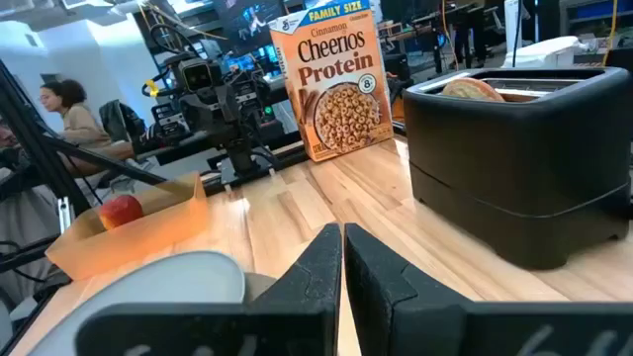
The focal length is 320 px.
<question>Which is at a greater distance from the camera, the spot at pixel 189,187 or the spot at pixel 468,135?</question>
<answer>the spot at pixel 189,187</answer>
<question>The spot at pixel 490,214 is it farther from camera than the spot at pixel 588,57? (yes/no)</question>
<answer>no</answer>
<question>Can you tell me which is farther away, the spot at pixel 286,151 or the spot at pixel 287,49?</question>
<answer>the spot at pixel 286,151</answer>
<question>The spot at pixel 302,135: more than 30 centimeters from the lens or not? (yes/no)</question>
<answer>yes</answer>
